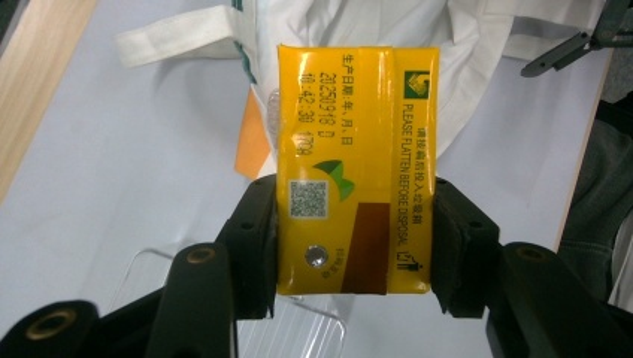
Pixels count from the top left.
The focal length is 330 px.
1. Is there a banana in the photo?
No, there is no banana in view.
2. Estimate the camera's range to the carton at 356,179. Report lengths in cm.
Its depth is about 8.5 cm.
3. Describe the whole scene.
A black gripper holds a yellow carton with printed text and a square code above a pale table. Behind it are a white cloth item with straps, a bit of something orange and a clear plastic container. Dark fabric shows at the right edge.
4. 10 cm — is the point at 39,93 closer than that to the camera? True or false?
false
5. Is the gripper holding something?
Yes, it is holding a yellow carton between its black fingers.
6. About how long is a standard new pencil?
About 19 centimetres.
7. What's the camera's distance to the point at 433,334 in cm?
Maybe 31.1 cm.
